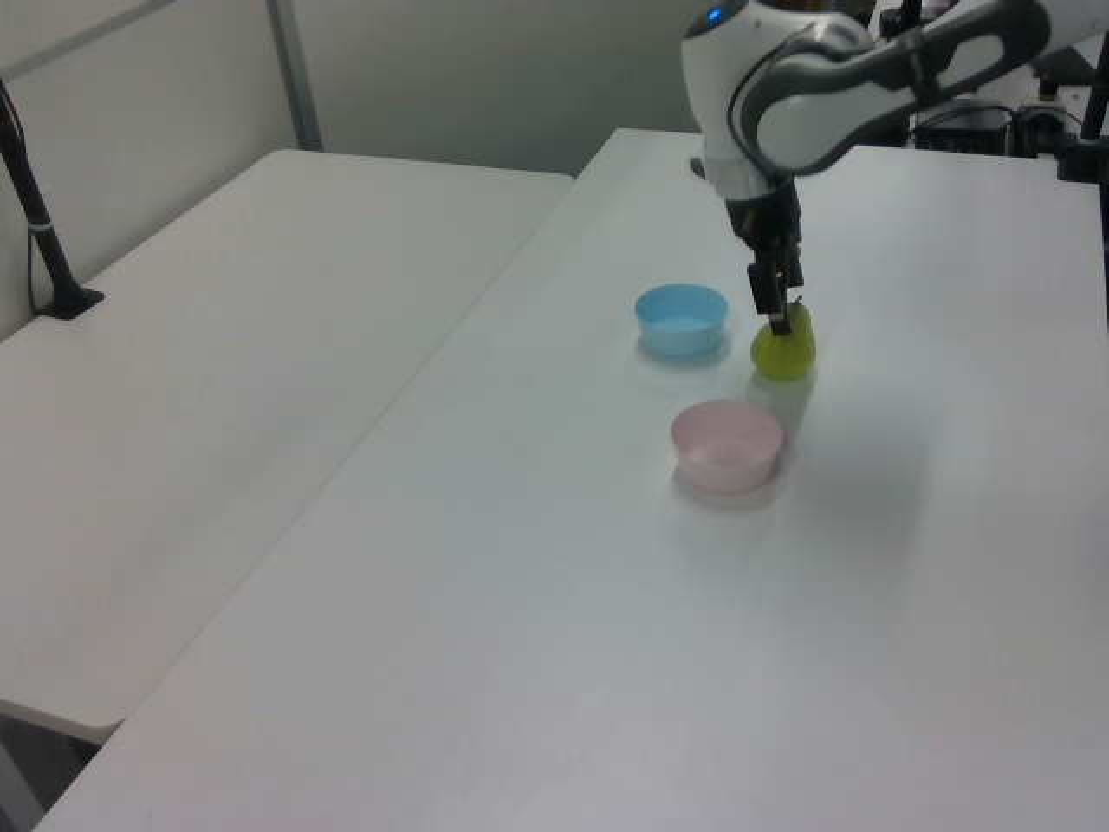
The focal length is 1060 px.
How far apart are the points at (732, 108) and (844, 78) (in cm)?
14.9
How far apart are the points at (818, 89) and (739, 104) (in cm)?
12.8
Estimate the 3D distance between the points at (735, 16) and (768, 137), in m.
0.139
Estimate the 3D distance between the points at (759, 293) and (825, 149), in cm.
21.9
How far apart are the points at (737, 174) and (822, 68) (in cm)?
16.9
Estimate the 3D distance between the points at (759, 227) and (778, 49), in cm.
18.6
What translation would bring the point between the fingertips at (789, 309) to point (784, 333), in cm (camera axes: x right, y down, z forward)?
-1.5, 3.1, -4.3
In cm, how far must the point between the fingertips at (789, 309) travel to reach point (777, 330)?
5.7
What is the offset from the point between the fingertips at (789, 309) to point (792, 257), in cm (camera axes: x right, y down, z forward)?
0.5, -6.0, 0.6
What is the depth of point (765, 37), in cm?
99.4
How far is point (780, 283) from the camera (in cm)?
114.2
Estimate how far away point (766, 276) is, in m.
1.109
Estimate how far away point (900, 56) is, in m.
0.873
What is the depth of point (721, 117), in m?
1.034
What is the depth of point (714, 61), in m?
1.002
